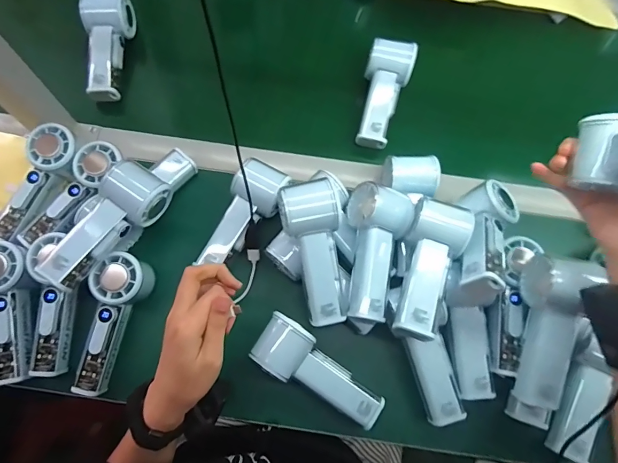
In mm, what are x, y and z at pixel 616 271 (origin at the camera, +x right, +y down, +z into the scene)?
(265, 35, 357)

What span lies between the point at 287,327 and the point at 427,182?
0.240 m

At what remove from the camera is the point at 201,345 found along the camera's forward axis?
0.322 m

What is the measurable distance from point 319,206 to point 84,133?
348mm

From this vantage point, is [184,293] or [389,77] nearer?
[184,293]

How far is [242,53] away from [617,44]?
2.171 ft

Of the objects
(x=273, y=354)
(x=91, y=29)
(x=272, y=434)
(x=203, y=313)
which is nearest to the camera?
(x=203, y=313)

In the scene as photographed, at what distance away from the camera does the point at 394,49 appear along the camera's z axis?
0.537m

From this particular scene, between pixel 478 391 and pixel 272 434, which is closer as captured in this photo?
pixel 478 391

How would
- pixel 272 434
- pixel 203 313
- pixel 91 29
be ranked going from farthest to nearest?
pixel 272 434
pixel 91 29
pixel 203 313

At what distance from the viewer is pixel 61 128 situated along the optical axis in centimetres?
44.2

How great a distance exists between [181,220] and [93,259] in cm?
14.1

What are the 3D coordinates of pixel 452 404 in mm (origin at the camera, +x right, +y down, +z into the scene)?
(154, 187, 432)

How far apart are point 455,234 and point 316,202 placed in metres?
0.153

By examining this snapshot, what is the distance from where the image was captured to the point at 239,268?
470 millimetres

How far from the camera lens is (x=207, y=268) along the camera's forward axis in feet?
1.128

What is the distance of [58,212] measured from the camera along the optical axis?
43.9cm

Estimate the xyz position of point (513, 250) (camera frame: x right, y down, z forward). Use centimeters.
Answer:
(23.1, 2.2, 46.0)

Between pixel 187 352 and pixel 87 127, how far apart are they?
1.238 ft

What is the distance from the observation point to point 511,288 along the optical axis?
455 millimetres

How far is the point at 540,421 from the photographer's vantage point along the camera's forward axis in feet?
1.450

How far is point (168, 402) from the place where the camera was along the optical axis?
1.051ft

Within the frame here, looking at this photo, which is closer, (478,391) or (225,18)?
(478,391)
